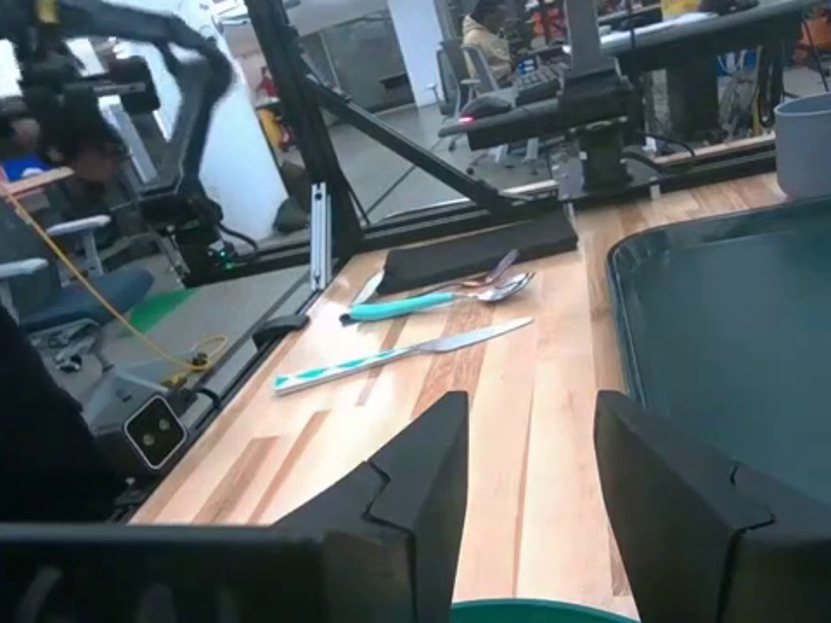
fingertip distance (the handle seen at (321, 374)) (cm) ... 40
the tray seen at (824, 314) separation from fingertips (cm) ... 36
